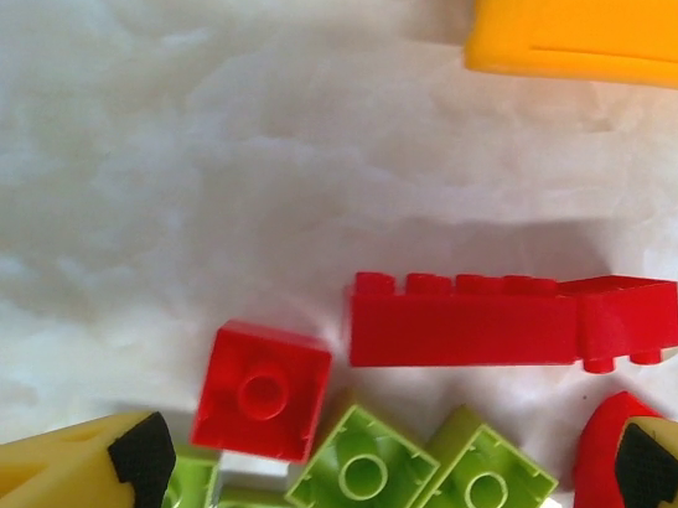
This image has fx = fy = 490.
Prompt: To correct an aim that landed on the small red lego at (265, 381) when the long red lego at (466, 319) was the target, which way in the image should it move, right or left?
Response: Right.

Prompt: If a cloth is pulled across the picture starting from the right edge, which gets covered first: the long red lego at (466, 319) or the small red lego at (265, 381)?
Response: The long red lego.

